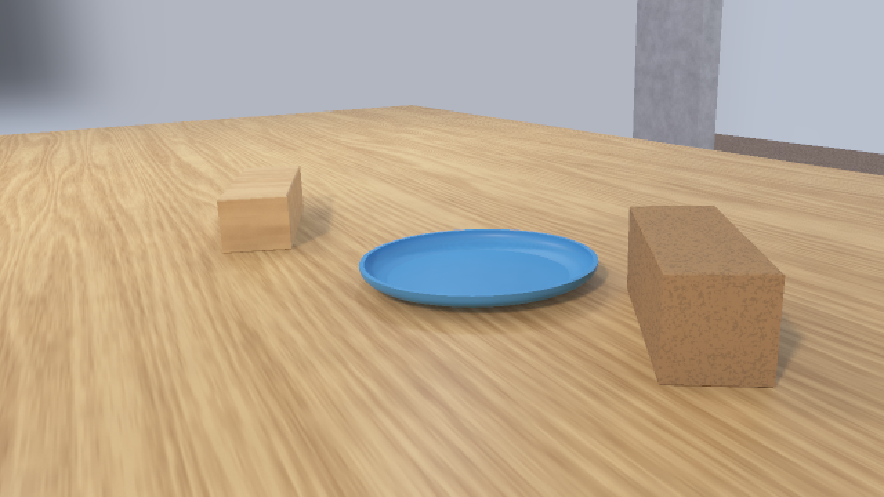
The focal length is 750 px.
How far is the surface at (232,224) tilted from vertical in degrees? 0
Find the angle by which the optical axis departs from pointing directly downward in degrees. 75
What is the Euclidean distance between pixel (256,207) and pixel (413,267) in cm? 13.1
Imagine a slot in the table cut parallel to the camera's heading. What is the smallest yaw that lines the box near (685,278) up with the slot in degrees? 8
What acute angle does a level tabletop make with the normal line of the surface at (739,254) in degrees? 90
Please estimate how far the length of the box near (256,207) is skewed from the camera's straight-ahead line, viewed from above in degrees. 6
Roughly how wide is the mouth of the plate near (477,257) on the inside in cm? 13.7
